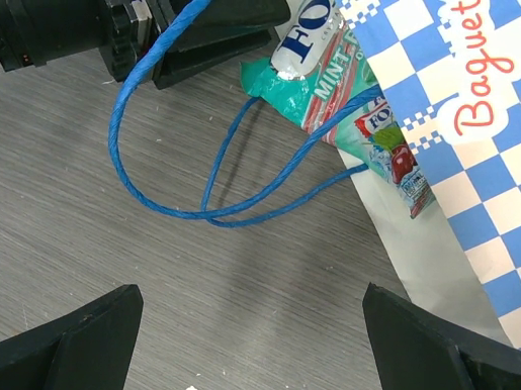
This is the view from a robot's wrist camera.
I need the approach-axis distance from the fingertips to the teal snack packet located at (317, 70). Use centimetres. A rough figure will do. Around 16 cm to go.
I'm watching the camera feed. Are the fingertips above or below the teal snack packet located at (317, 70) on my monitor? In the image, the fingertips are below the teal snack packet located at (317, 70).
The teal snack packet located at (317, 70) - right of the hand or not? Yes.
